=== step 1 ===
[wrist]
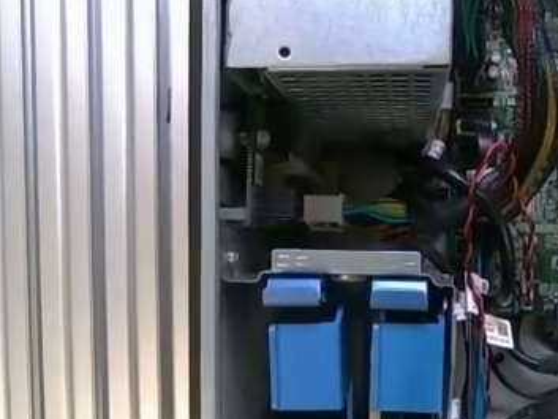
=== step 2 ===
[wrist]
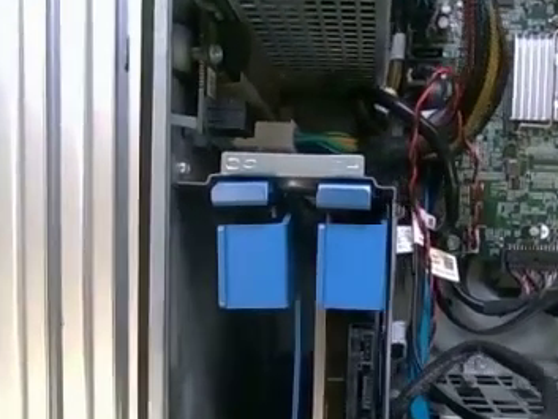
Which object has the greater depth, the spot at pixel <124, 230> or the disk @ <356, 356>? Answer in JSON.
{"result": "spot at pixel <124, 230>"}

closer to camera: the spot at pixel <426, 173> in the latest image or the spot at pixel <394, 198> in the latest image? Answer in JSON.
{"result": "spot at pixel <394, 198> in the latest image"}

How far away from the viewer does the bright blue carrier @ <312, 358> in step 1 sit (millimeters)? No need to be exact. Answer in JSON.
{"result_mm": 183}

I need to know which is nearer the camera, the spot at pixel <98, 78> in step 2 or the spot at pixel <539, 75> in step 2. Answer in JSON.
{"result": "spot at pixel <539, 75> in step 2"}

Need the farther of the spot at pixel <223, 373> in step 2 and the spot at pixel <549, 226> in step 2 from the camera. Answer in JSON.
{"result": "spot at pixel <549, 226> in step 2"}

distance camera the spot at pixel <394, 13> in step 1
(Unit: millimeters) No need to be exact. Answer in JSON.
{"result_mm": 174}

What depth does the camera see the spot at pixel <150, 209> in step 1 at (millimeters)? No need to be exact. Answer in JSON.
{"result_mm": 364}

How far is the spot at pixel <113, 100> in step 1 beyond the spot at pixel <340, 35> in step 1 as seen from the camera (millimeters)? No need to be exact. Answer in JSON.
{"result_mm": 194}

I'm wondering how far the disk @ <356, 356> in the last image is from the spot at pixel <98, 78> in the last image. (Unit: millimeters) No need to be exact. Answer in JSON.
{"result_mm": 251}

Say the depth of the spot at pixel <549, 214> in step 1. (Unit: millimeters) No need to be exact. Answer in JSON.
{"result_mm": 299}

